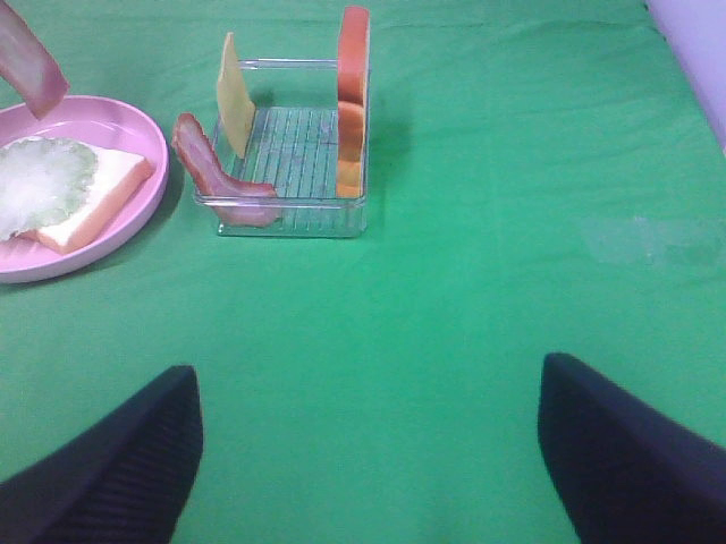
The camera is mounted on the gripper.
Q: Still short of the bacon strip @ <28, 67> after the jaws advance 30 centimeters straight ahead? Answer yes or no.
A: Yes
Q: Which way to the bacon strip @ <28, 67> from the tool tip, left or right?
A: Left
